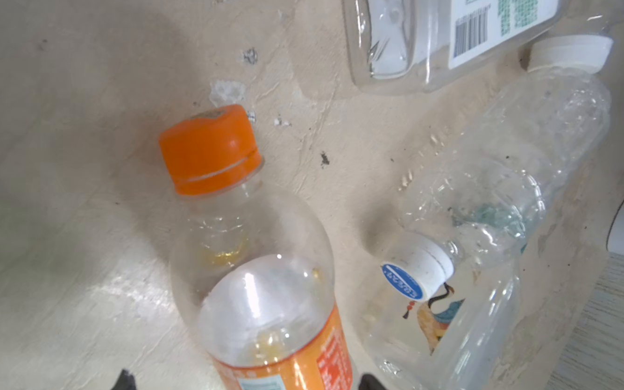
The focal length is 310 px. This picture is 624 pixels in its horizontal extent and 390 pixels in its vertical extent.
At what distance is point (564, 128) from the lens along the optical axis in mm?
208

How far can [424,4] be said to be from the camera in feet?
0.445

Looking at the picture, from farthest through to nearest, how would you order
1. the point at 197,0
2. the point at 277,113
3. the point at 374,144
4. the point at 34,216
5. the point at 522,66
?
1. the point at 522,66
2. the point at 374,144
3. the point at 277,113
4. the point at 197,0
5. the point at 34,216

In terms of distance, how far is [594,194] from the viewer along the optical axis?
48.9cm

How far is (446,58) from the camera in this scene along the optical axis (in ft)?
0.480

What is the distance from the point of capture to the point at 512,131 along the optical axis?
0.667ft

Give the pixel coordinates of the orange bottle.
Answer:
(267,308)

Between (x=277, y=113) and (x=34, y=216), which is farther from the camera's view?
(x=277, y=113)

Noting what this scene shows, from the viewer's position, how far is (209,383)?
15.5cm

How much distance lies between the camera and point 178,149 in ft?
0.283

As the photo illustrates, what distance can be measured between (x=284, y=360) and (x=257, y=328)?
15 millimetres

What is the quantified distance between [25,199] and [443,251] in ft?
0.621

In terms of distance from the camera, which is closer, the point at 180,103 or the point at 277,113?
the point at 180,103

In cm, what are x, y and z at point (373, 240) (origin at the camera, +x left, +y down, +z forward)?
(-3.7, 2.8, 21.6)

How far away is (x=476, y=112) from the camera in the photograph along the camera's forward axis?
25.8cm

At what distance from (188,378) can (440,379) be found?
0.136 meters

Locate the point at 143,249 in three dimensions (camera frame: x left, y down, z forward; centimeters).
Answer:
(7.0, 2.1, 11.9)

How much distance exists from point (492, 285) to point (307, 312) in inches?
5.76
